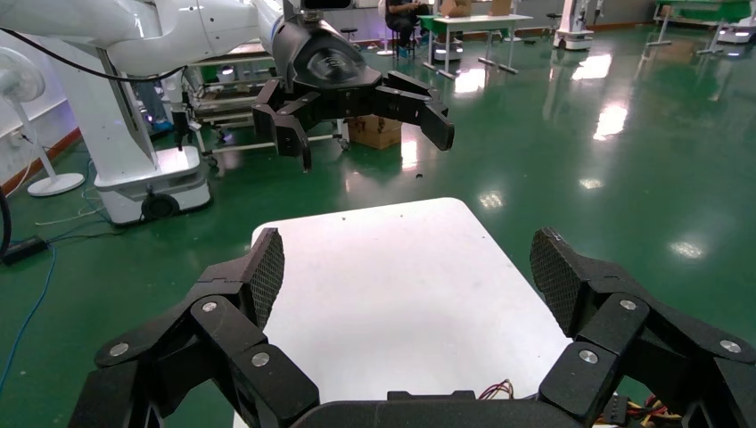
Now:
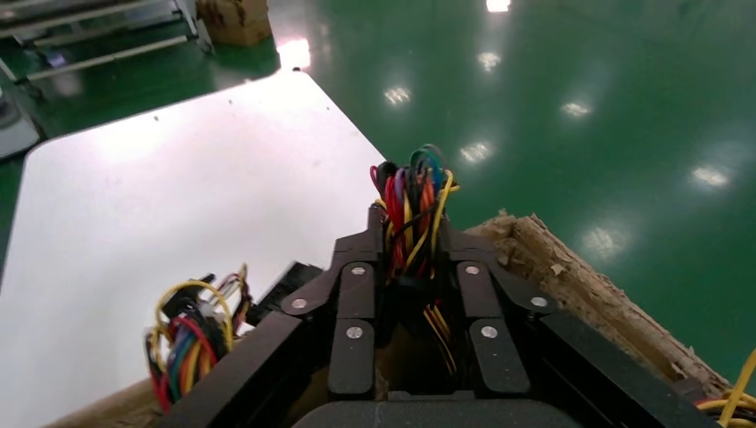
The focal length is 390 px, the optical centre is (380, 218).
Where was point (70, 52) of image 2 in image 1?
[238, 132]
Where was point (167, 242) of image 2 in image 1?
[358, 327]
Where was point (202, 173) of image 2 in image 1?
[383, 273]
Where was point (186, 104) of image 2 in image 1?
[367, 211]
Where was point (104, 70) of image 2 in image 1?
[262, 151]
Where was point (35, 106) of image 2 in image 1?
[209, 172]
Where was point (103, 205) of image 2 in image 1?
[308, 284]
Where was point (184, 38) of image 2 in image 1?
[331, 136]
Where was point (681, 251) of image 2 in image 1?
out of view
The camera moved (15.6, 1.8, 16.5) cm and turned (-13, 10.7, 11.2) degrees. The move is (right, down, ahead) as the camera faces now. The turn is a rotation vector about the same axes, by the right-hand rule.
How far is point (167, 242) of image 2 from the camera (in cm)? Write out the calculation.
Match in image 1: (358, 327)
Lens distortion: small
With the camera's turn undone = (358, 327) rotated by (13, -10.7, -11.2) degrees = (299, 247)
Disparity in x = 299 - 167 = 132 px
Pixels from centre = 299 - 380 = -81 px
Depth = (focal length * move right - pixels from centre * move ahead) / disparity = (390 * 15.6 - (-81) * 16.5) / 132 = (6084 - (-1336.5)) / 132 = 7420.5 / 132 = 56.2 cm
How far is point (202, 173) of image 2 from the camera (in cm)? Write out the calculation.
Match in image 1: (383, 273)
Lens distortion: small
With the camera's turn undone = (383, 273) rotated by (13, -10.7, -11.2) degrees = (312, 190)
Disparity in x = 312 - 202 = 110 px
Pixels from centre = 312 - 380 = -68 px
Depth = (focal length * move right - pixels from centre * move ahead) / disparity = (390 * 15.6 - (-68) * 16.5) / 110 = (6084 - (-1122)) / 110 = 7206 / 110 = 65.5 cm
